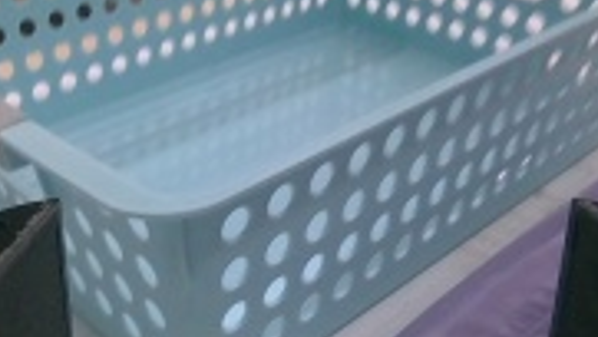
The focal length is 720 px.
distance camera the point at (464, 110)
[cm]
about 23 cm
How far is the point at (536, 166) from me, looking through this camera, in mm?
about 300 mm
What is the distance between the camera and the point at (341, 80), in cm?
about 40 cm
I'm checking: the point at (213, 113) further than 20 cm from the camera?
yes
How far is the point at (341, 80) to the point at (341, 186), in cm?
about 21 cm
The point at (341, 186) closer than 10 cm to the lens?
no
